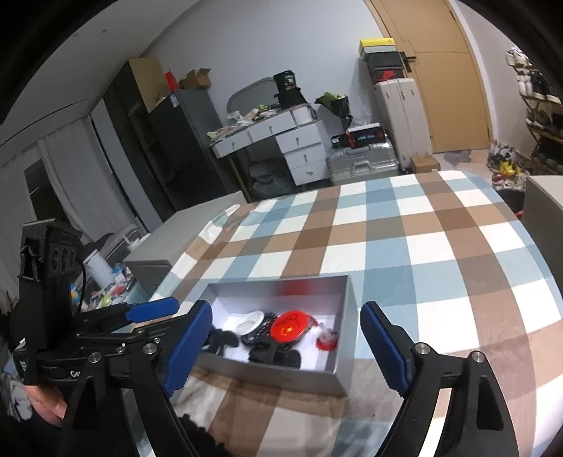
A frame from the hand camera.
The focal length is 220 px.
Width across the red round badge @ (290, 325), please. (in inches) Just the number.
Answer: 1.7
